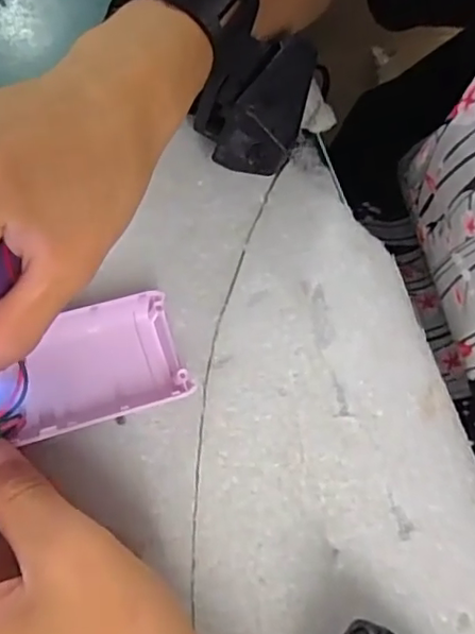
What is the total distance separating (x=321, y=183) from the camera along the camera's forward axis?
28.9 centimetres

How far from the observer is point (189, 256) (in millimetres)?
266

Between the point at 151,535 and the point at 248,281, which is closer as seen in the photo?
the point at 151,535

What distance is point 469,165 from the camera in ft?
0.779

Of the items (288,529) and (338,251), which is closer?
(288,529)

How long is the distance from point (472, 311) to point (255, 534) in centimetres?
12.0

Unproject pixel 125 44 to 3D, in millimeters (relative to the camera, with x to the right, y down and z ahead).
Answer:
(-41, -100, 211)

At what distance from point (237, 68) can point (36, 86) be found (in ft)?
0.303

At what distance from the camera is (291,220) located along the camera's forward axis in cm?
27.9

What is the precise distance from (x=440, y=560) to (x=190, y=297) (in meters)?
0.130

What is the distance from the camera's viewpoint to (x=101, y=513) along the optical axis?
0.738 ft

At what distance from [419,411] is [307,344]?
4.9 centimetres

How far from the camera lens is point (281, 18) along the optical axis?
0.288m

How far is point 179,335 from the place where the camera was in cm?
25.3

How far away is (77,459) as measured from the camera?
0.751 ft

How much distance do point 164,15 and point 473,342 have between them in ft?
0.579

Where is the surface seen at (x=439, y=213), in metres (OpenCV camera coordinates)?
(0.079, -0.044, 0.266)

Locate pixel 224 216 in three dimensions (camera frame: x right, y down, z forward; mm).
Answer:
(-7, -46, 276)

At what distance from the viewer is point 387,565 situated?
0.785 ft
